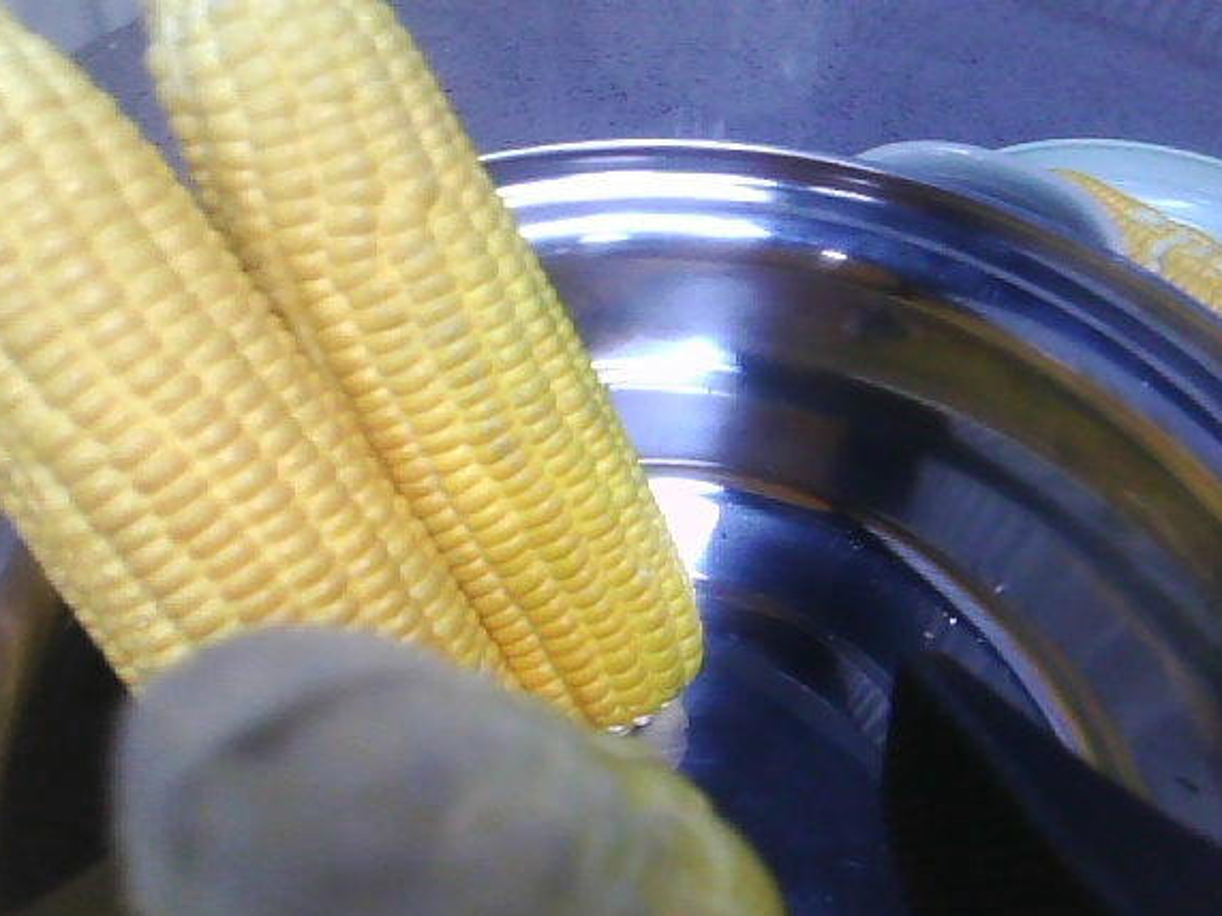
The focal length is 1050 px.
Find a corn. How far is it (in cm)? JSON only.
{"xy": [330, 155], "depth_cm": 16.4}
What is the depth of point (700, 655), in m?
0.227
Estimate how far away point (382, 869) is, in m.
0.088
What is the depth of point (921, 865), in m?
0.106
